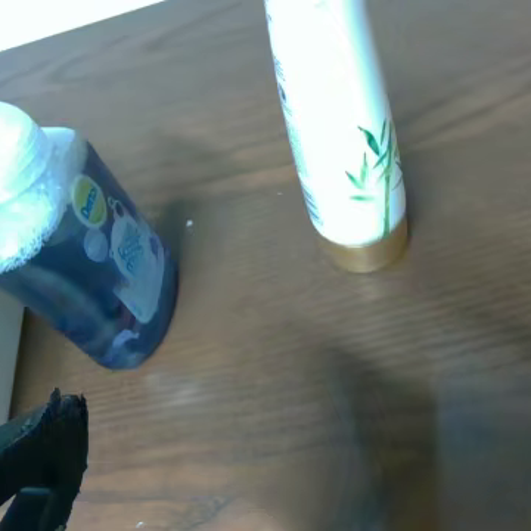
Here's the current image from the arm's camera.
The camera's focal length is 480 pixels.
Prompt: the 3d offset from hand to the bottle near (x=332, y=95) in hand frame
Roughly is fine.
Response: 0 cm to the right; 5 cm up; 11 cm forward

